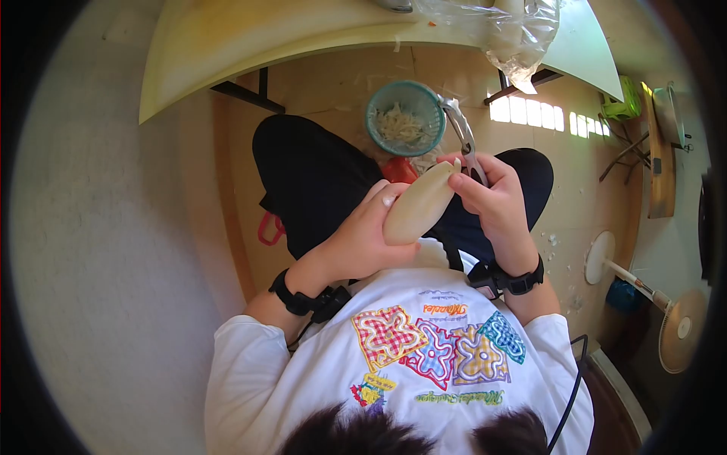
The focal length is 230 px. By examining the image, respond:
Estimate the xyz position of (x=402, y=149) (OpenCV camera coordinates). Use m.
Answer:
(0.131, -0.255, 0.720)

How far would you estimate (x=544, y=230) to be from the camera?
1007mm

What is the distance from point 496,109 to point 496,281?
95.8cm

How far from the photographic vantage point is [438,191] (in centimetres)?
21.0

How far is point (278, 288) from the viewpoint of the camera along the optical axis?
0.926 feet

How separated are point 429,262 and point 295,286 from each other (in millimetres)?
195

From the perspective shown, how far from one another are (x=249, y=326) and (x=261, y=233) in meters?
0.916

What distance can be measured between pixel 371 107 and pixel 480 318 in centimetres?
67.3

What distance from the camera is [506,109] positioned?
0.840m

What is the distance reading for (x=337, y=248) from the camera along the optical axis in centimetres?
25.6

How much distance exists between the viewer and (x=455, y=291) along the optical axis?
276 mm

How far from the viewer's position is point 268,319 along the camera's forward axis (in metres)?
0.280

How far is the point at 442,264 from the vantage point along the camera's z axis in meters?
0.335

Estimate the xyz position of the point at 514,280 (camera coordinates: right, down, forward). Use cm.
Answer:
(19.6, 6.8, 24.8)

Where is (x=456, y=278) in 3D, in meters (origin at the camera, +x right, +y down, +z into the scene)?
(0.133, 0.071, 0.304)

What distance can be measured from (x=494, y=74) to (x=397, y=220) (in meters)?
1.134

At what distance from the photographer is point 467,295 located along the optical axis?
26.7 centimetres

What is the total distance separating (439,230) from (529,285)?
20.1cm
